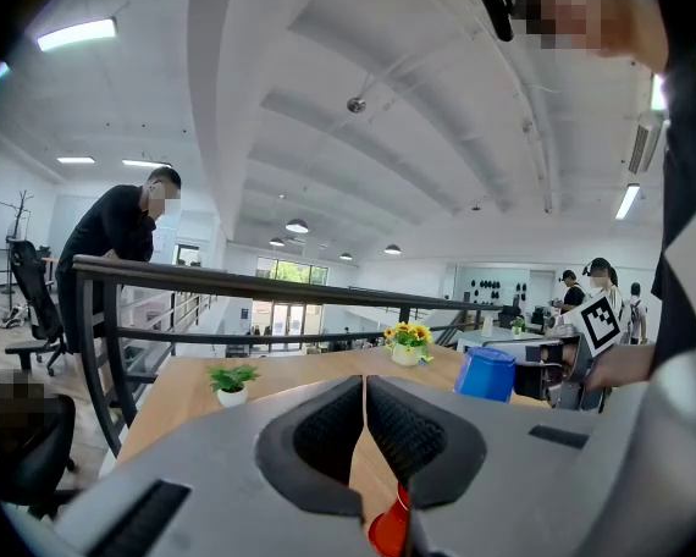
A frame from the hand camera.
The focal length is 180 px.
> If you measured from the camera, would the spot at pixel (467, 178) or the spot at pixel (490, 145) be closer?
The spot at pixel (490, 145)
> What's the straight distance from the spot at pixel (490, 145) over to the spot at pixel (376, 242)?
17 feet
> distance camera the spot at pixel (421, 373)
2 feet
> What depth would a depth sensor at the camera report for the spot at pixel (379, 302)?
3 feet
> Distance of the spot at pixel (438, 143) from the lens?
9 feet
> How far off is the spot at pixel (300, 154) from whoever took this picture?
11 feet
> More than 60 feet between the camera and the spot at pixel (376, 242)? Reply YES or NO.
NO
